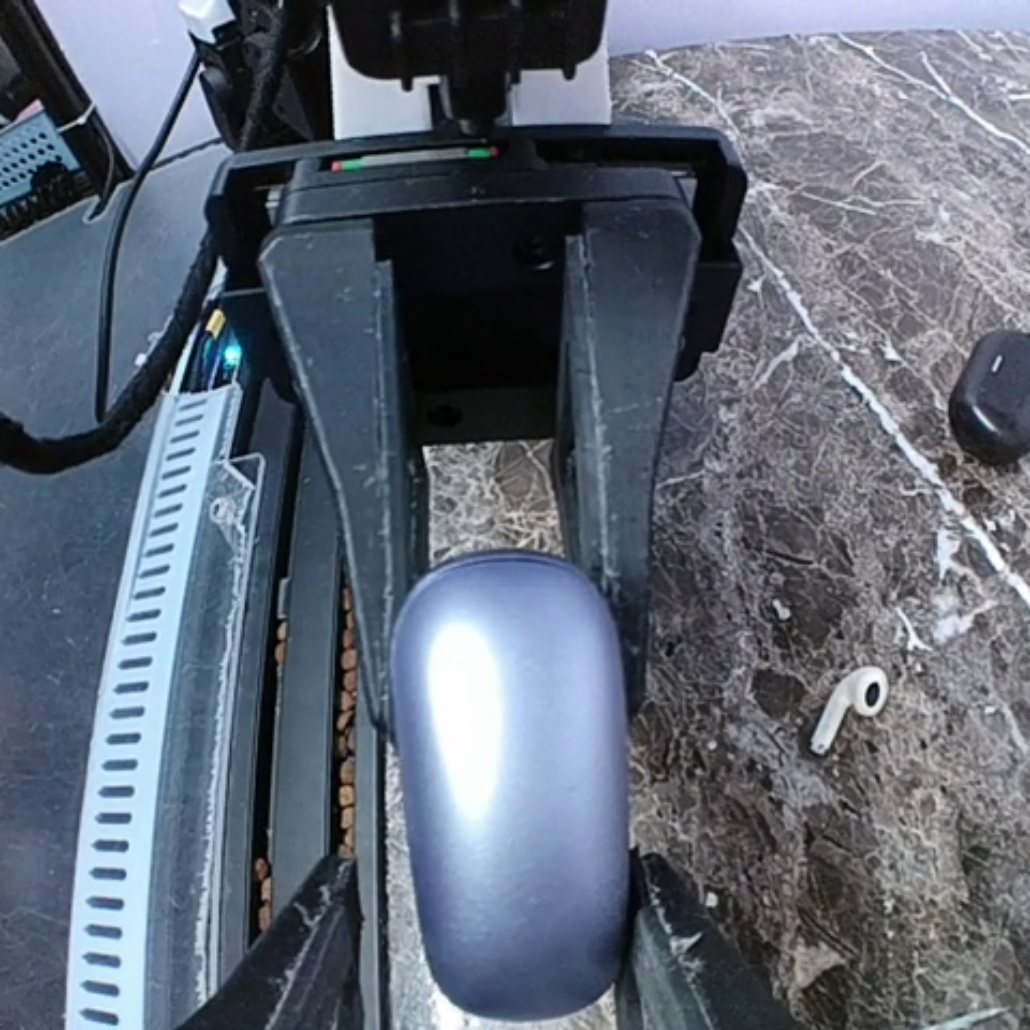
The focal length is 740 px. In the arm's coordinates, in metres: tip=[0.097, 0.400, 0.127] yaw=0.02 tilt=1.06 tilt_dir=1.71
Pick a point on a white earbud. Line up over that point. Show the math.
White earbud: at (861, 692)
Going straight down, the gripper lands at: (488, 890)
Offset right in the picture ≈ 0.089 m
Offset up in the picture ≈ 0.057 m
Picture right, in the arm's axes = (cos(yaw), sin(yaw)) = (cos(0.02), sin(0.02)) = (1.000, 0.020)
Picture up, in the arm's axes = (-sin(yaw), cos(yaw)) = (-0.020, 1.000)
Move = offset right · picture right + offset up · picture up = 0.089 · (1.000, 0.020) + 0.057 · (-0.020, 1.000) = (0.088, 0.059) m
Target = tip + move = (0.097, 0.400) + (0.088, 0.059) = (0.185, 0.459) m
Distance to move = √(0.088² + 0.059²) = 0.106 m
Lined up to begin with (within 0.02 m)? 0.106 ≥ 0.02, so no
